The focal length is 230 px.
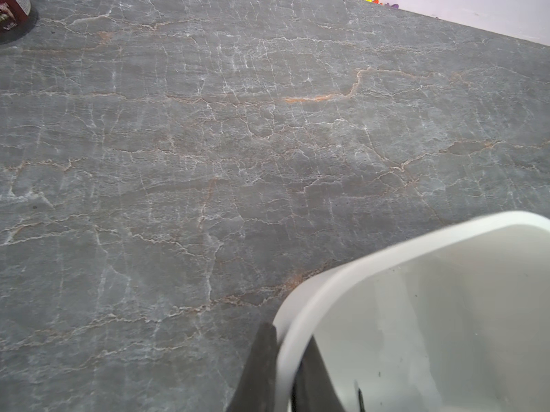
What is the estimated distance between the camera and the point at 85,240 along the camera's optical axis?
165 mm

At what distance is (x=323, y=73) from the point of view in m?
0.26

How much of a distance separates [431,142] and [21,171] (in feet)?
1.21

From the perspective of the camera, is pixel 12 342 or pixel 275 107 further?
pixel 275 107

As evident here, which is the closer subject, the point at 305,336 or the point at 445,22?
the point at 305,336

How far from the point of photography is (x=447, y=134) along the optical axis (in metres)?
0.26

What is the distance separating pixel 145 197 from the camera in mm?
181

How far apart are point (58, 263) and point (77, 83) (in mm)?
150

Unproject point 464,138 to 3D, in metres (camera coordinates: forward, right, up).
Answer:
(0.259, 0.215, 0.072)

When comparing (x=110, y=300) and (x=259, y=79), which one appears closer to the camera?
(x=110, y=300)

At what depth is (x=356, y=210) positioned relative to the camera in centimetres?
20.6

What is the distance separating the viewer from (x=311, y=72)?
0.26 metres

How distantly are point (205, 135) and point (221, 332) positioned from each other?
0.494ft

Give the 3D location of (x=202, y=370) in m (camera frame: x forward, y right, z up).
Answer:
(0.150, -0.046, -0.099)

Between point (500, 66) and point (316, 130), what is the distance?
314 millimetres

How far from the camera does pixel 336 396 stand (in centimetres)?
5.9

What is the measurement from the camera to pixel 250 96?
0.23m
